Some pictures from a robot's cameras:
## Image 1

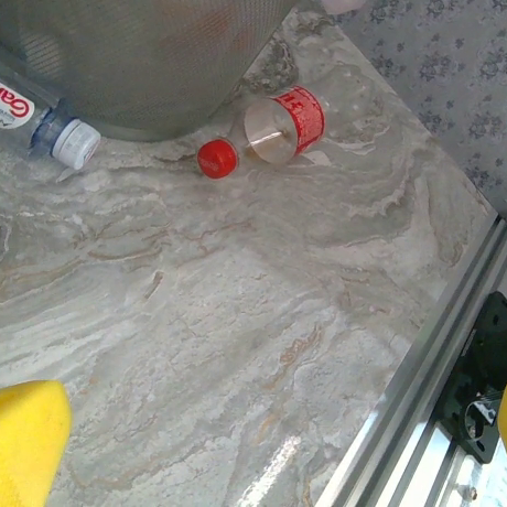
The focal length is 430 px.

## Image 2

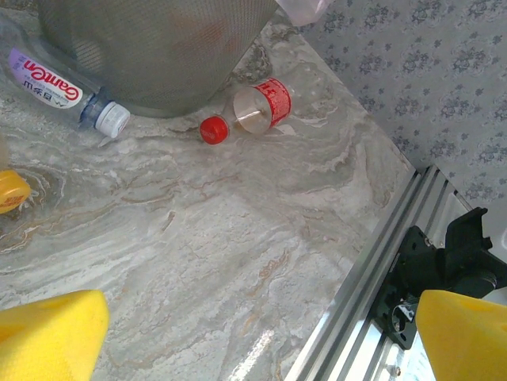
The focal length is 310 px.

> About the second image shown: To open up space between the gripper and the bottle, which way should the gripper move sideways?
Right.
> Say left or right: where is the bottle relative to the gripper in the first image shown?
Left.
